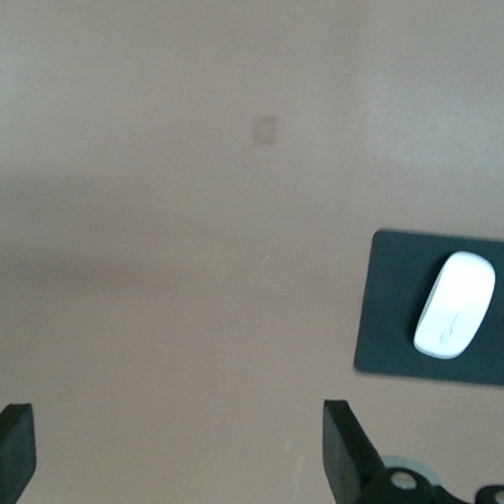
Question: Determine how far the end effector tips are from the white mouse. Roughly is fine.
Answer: Approximately 42 cm.

